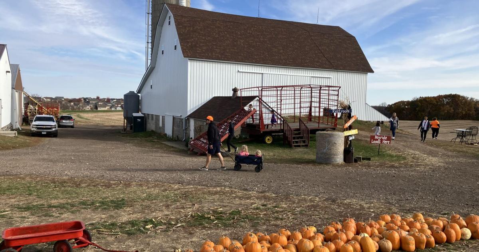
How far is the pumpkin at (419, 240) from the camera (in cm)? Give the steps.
Edges: (418, 232), (418, 249)
Real size: about 24.4 cm
Size in the image = 249 - 232 = 17 px
Focal length: about 380 px
Depth = focal length * real size / size in the image = 380 * 24.4 / 17 = 545.4 cm
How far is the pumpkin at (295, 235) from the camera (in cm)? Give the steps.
Edges: (288, 237), (302, 237)
Real size: about 20.1 cm
Size in the image = 302 - 288 = 14 px
Depth = focal length * real size / size in the image = 380 * 20.1 / 14 = 545.6 cm
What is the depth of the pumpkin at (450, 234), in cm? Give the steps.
Edges: (447, 225), (452, 243)
Real size: about 27.8 cm
Size in the image = sqrt((452 - 447)^2 + (243 - 225)^2) = 19 px
Depth = focal length * real size / size in the image = 380 * 27.8 / 19 = 556.0 cm
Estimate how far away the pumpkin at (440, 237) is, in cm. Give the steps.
Edges: (433, 236), (446, 237)
Real size: about 19.8 cm
Size in the image = sqrt((446 - 433)^2 + (237 - 236)^2) = 13 px
Depth = focal length * real size / size in the image = 380 * 19.8 / 13 = 578.8 cm
